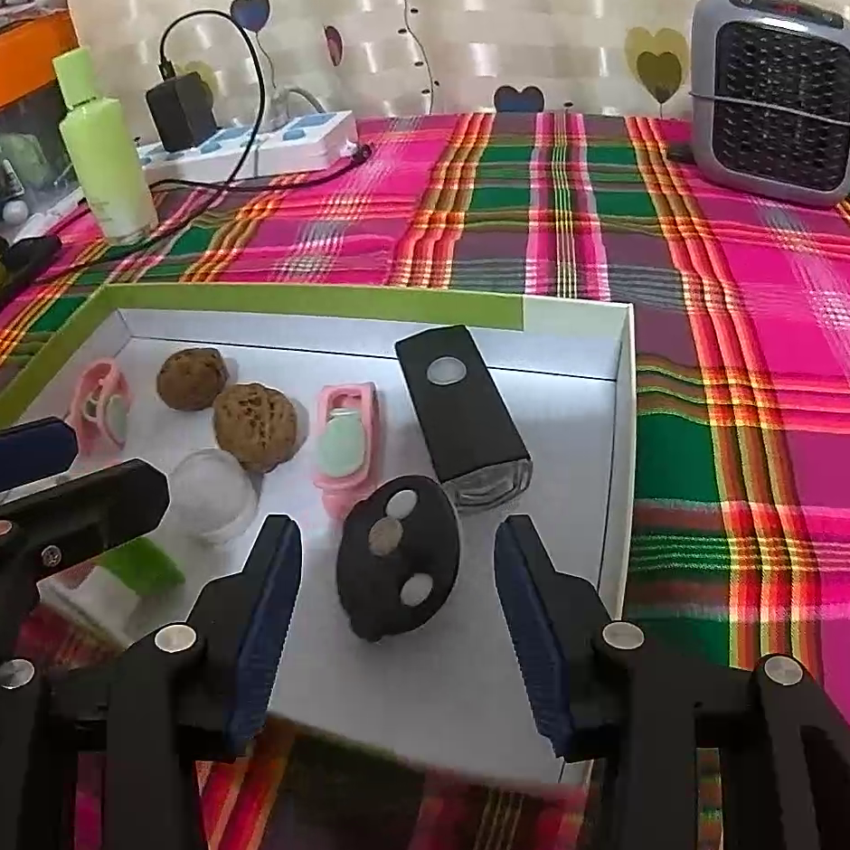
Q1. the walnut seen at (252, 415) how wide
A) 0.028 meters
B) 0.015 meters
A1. A

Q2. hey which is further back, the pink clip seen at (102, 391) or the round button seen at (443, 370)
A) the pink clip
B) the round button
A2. A

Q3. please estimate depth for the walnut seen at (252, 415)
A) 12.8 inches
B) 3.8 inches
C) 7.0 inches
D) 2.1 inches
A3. C

